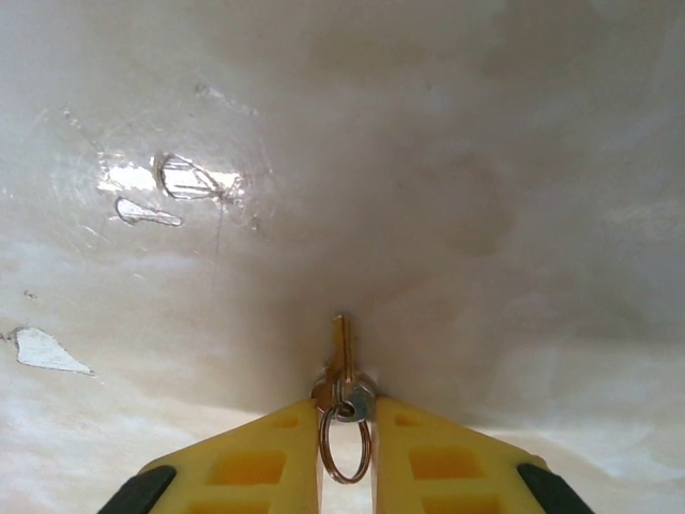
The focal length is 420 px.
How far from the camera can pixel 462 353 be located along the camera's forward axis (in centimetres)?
7.8

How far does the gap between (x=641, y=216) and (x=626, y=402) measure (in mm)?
43

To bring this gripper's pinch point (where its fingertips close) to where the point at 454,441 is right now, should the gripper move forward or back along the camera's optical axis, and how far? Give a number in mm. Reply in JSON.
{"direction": "back", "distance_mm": 22}

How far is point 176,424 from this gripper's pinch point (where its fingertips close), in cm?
4.0

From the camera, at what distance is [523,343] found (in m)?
0.076

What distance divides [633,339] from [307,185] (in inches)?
2.47

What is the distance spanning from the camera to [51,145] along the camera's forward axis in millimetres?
61

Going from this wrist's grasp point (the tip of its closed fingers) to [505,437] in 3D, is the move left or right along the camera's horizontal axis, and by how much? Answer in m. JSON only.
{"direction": "right", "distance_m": 0.035}

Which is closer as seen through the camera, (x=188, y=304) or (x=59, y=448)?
(x=188, y=304)

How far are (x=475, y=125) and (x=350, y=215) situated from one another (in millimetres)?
21

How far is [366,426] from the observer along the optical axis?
91mm

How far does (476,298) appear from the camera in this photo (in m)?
0.071

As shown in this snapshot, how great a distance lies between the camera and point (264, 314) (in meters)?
0.076

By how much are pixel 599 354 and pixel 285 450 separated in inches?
2.30

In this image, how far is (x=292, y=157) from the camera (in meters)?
0.059

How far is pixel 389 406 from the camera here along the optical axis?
0.276ft

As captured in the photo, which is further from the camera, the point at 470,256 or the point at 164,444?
the point at 164,444

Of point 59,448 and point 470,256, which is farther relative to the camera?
point 59,448

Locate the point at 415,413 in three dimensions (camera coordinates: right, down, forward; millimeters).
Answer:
(14, 30, 82)

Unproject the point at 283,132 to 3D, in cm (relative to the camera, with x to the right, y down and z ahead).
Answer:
(-0.8, -1.8, 5.7)

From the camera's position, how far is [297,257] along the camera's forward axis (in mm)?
69

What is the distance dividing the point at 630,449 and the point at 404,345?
59mm

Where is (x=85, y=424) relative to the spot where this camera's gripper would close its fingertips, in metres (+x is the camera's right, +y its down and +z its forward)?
(-0.064, 0.005, 0.009)

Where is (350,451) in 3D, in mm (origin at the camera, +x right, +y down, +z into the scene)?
(2, 45, 100)

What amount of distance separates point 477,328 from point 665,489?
72 mm
